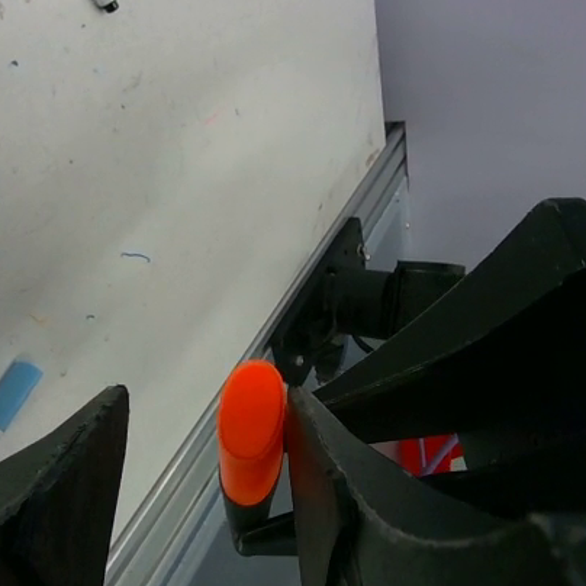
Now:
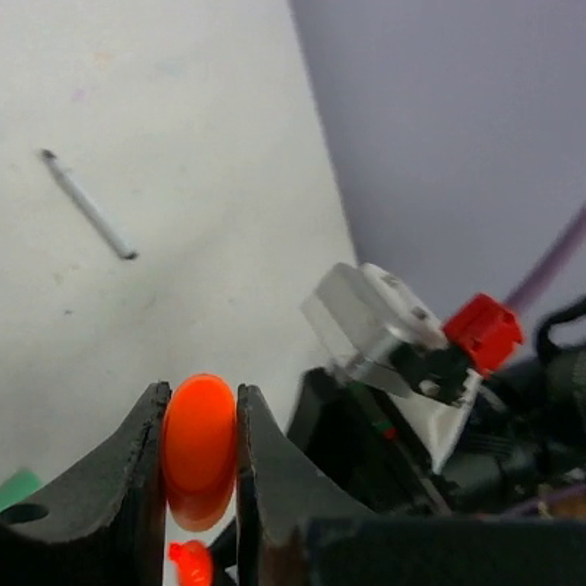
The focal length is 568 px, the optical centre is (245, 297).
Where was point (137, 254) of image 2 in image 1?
[118, 5]
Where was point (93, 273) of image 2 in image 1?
[55, 17]
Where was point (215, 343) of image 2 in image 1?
[212, 158]
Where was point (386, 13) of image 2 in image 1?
out of view
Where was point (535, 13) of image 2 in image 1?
out of view
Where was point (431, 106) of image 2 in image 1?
out of view
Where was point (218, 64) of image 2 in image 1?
out of view
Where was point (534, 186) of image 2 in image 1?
out of view
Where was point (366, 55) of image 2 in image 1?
out of view
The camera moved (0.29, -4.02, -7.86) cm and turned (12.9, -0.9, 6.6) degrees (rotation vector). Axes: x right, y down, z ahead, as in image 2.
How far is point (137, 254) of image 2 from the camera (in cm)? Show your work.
Match in image 1: (118, 5)
Lens distortion: small
Corrected for the turn = (118, 5) rotated by (-12.9, 0.9, -6.6) degrees = (114, 167)
Disparity in y = 167 − 254 = -87 px
Pixels from centre = 167 − 297 = -130 px
Depth = (focal length × move down − pixels from centre × move ahead) ÷ disparity = (568 × (-4.02) − (-130) × (-7.86)) ÷ (-87) = (-2283.36 − 1021.8) ÷ (-87) = -3305.16 ÷ (-87) = 38.0 cm
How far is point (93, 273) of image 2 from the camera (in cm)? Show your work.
Match in image 1: (55, 17)
Lens distortion: small
Corrected for the turn = (55, 17) rotated by (-12.9, 0.9, -6.6) degrees = (57, 184)
Disparity in y = 184 − 273 = -89 px
Pixels from centre = 184 − 297 = -113 px
Depth = (focal length × move down − pixels from centre × move ahead) ÷ disparity = (568 × (-4.02) − (-113) × (-7.86)) ÷ (-89) = (-2283.36 − 888.18) ÷ (-89) = -3171.54 ÷ (-89) = 35.6 cm
